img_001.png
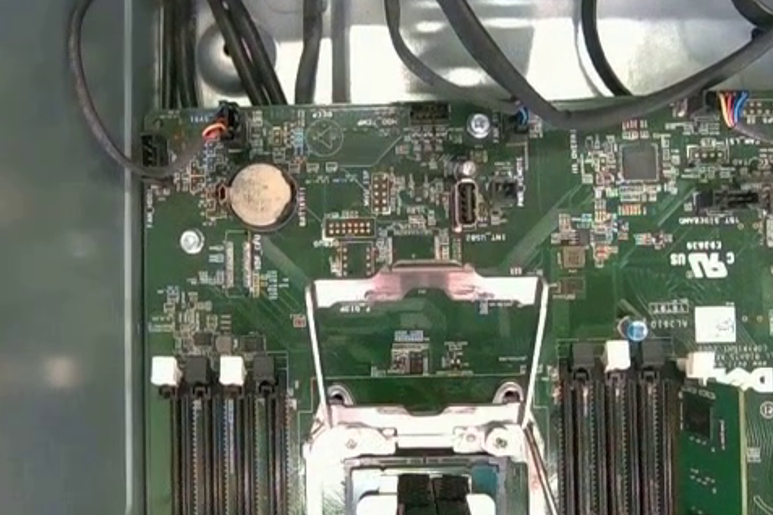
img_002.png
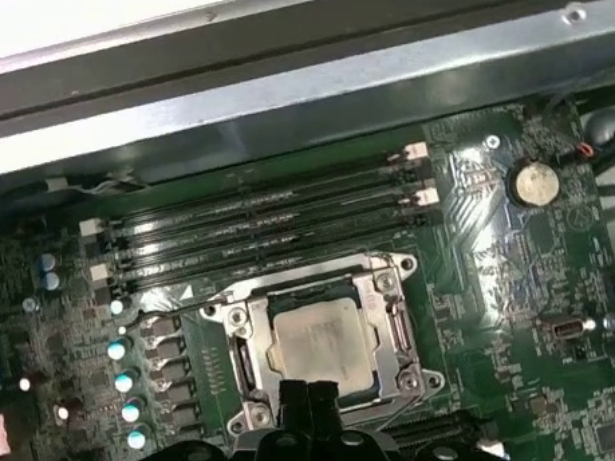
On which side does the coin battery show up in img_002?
Right.
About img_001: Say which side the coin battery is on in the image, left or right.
Left.
